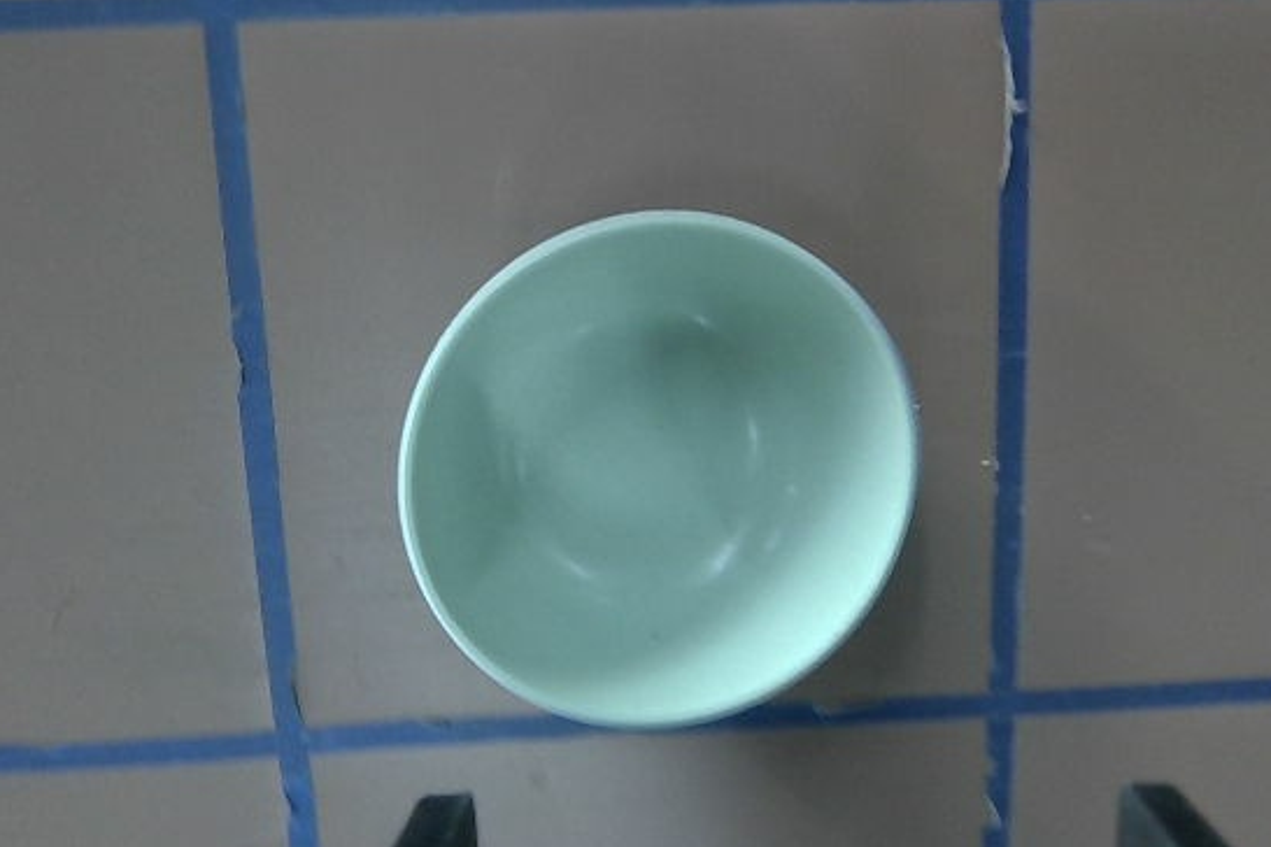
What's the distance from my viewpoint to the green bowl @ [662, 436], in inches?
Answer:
Roughly 13.5 in.
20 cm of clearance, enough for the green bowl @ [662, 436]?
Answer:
Yes.
